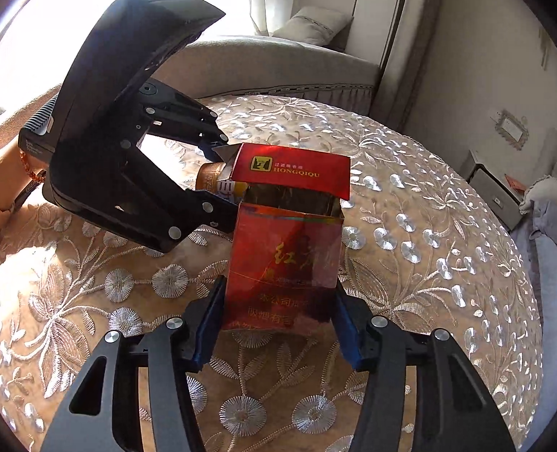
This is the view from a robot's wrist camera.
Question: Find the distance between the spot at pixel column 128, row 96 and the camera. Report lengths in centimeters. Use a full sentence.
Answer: From where the picture was taken, the spot at pixel column 128, row 96 is about 7.2 centimeters away.

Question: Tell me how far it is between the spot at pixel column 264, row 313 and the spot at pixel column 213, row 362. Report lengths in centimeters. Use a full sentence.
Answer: The distance from the spot at pixel column 264, row 313 to the spot at pixel column 213, row 362 is 4.8 centimeters.

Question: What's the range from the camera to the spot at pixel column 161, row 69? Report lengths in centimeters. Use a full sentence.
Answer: Measured from the camera, the spot at pixel column 161, row 69 is 26.8 centimeters away.

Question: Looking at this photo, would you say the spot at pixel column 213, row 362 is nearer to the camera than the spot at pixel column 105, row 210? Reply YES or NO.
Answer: NO

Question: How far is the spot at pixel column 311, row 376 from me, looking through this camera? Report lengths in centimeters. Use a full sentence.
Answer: From where the picture was taken, the spot at pixel column 311, row 376 is about 10.3 centimeters away.

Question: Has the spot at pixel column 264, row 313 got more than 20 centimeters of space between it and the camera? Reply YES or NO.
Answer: NO

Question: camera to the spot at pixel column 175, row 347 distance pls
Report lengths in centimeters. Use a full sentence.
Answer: Judging by eye, the spot at pixel column 175, row 347 is 6.3 centimeters from the camera.

